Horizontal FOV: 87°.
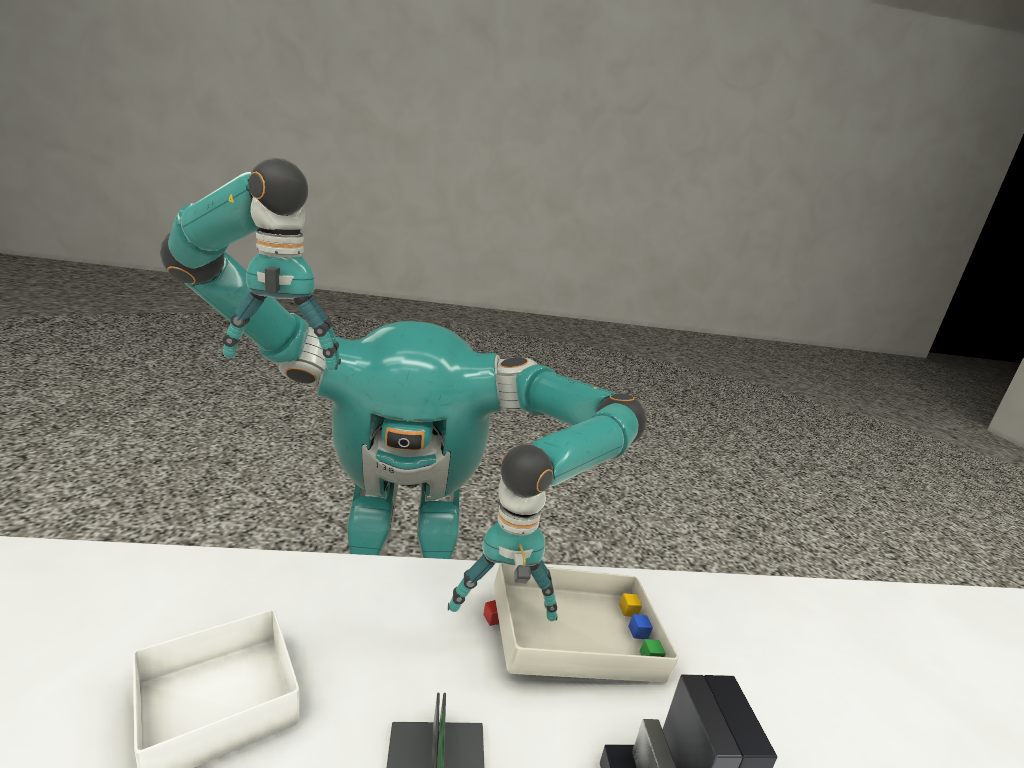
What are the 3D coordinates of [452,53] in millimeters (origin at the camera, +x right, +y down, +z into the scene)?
(-601, -3338, 5459)

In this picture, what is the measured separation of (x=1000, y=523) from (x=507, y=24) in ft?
18.857

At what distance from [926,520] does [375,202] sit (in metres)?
5.530

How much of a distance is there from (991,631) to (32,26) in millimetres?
7781

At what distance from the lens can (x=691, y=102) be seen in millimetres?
5822

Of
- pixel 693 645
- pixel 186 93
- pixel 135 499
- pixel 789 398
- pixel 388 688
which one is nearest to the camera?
pixel 388 688

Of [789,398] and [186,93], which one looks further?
[186,93]

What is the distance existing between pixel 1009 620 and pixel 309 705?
1317 mm

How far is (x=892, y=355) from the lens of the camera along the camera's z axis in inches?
279.24

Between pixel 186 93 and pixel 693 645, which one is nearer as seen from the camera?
pixel 693 645

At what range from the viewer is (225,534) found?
2200 mm

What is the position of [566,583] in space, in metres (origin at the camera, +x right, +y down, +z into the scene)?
(0.096, 0.352, 0.954)

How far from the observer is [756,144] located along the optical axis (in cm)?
604.0

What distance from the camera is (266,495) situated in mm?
2478

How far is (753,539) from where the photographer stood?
8.804 feet

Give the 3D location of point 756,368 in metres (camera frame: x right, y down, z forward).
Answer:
(2.537, -0.161, 5.609)

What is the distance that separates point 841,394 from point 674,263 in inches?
92.37

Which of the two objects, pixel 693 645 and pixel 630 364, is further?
pixel 630 364

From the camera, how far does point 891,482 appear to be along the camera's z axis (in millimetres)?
3507

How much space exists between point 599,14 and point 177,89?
168.47 inches

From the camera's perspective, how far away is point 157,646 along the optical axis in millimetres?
706

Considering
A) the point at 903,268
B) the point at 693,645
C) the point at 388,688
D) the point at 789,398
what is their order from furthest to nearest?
the point at 903,268 → the point at 789,398 → the point at 693,645 → the point at 388,688

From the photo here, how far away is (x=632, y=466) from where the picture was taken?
3.226 m
